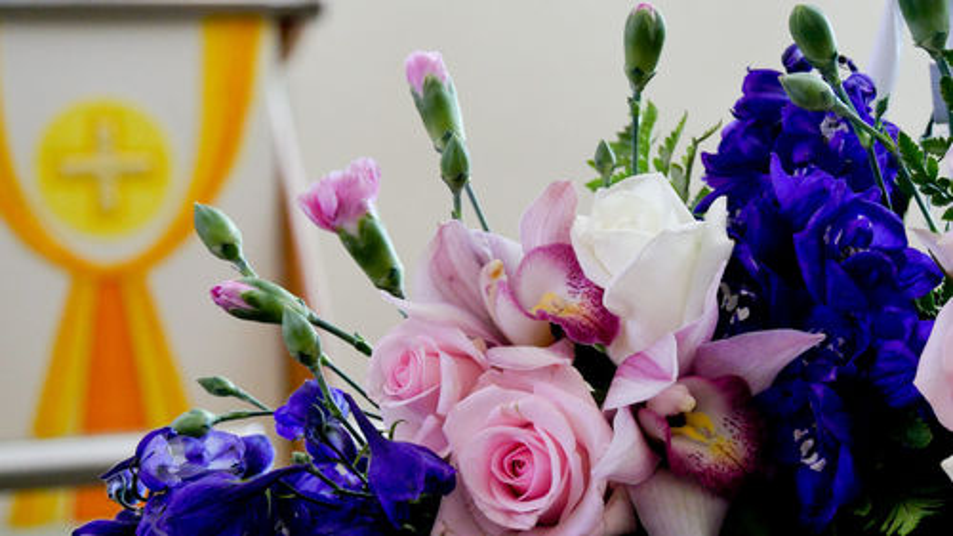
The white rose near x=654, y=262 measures 5.8 cm across.
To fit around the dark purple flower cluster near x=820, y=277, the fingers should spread 6.7 cm.
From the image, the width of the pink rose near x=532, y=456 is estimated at 6.0 cm.
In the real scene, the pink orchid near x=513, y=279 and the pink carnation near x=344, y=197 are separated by 8.3 cm, point to point.
